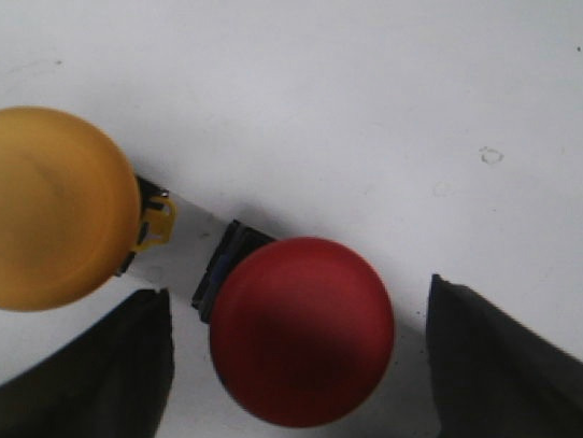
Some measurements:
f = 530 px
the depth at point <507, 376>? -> Around 0.089 metres.
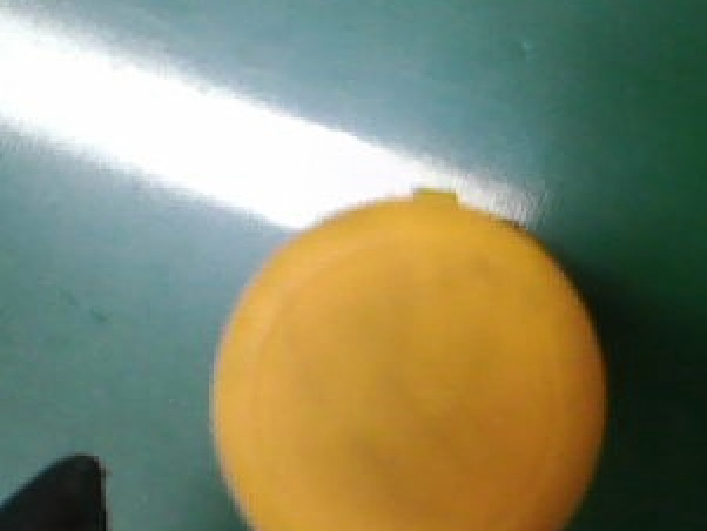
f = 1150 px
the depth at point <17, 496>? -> Around 0.106 metres.
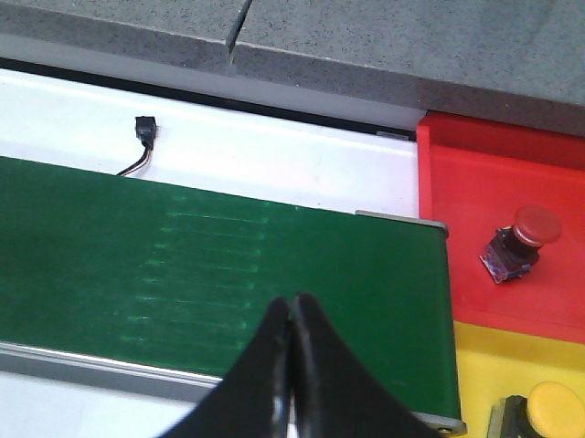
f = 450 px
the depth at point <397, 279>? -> Around 0.346 metres.
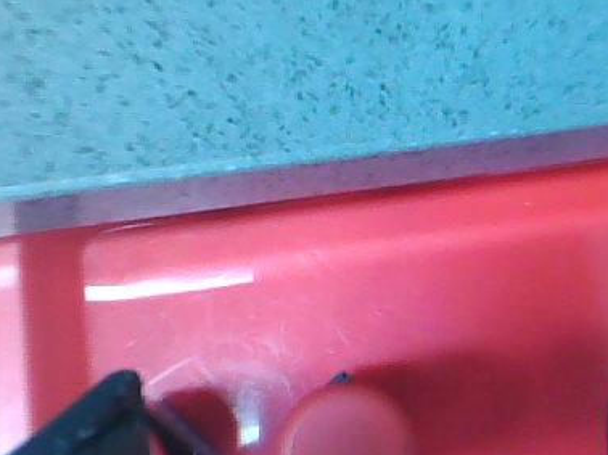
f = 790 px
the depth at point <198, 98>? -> Around 0.214 metres.
